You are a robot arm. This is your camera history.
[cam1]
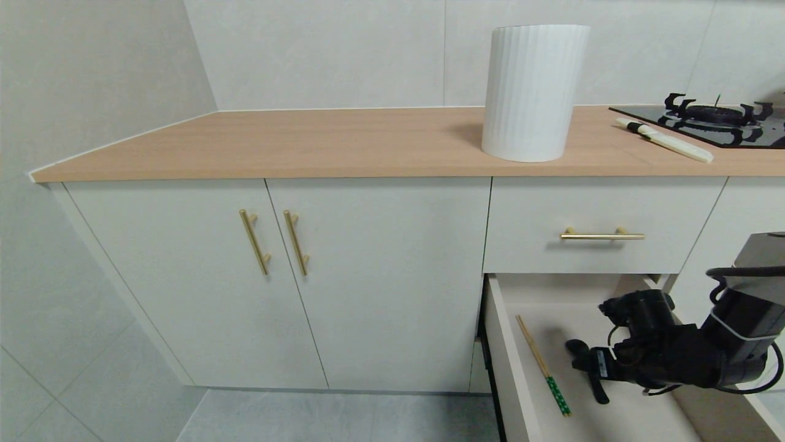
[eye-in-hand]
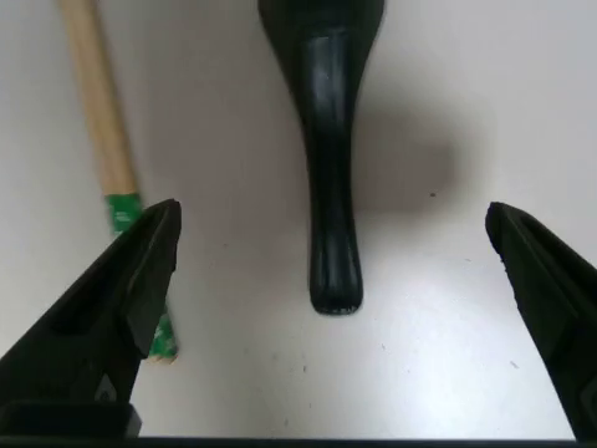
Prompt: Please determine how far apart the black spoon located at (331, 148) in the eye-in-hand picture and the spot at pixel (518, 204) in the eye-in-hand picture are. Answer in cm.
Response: 8.1 centimetres.

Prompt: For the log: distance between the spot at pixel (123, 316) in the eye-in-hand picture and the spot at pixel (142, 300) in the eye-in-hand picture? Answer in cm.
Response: 1.0 centimetres.

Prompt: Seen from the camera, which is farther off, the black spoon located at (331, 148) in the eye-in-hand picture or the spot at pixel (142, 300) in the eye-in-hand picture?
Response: The black spoon located at (331, 148) in the eye-in-hand picture.

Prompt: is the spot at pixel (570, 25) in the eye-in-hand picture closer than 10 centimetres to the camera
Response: Nope.

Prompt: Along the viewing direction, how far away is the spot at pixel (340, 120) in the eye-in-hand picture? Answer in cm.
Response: 14.7 centimetres.

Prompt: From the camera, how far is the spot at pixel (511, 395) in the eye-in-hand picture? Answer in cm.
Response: 17.3 centimetres.

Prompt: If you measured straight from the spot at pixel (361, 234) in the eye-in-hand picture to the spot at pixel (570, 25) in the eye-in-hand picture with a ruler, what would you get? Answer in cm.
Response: 11.5 centimetres.

